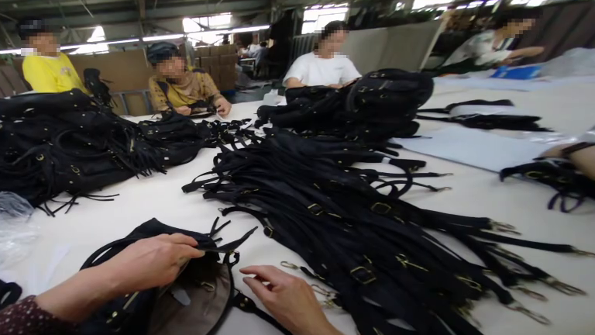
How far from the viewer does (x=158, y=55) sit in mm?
1280

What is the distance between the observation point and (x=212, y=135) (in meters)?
1.053

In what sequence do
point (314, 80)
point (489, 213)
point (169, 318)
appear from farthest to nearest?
point (314, 80) → point (489, 213) → point (169, 318)

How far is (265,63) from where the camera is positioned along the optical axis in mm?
6760

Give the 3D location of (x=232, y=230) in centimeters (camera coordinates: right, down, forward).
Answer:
(-14.0, 19.6, 56.4)

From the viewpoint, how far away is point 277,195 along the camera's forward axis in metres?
0.609

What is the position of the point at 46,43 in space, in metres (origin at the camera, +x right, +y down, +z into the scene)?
(-1.421, -1.021, 1.105)

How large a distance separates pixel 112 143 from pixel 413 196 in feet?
2.956

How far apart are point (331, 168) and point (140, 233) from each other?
0.485 metres

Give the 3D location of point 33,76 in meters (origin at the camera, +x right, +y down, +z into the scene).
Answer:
(-1.513, -0.766, 1.073)

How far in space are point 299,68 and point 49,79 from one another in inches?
67.03

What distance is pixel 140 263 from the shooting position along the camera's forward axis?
23.1cm

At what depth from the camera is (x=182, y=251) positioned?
0.952 ft

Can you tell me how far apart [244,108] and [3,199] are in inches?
51.09

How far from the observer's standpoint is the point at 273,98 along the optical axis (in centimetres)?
165.9

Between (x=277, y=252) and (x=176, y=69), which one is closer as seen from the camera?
(x=277, y=252)

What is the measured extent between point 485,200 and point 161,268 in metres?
0.775

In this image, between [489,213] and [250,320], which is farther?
[489,213]

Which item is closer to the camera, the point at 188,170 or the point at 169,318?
the point at 169,318

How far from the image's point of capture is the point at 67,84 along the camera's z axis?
47.77 inches

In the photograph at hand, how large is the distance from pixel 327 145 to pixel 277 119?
41.8 cm

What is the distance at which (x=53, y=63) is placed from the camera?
3.721ft

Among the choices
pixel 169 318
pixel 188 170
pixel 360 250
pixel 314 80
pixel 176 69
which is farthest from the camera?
pixel 314 80
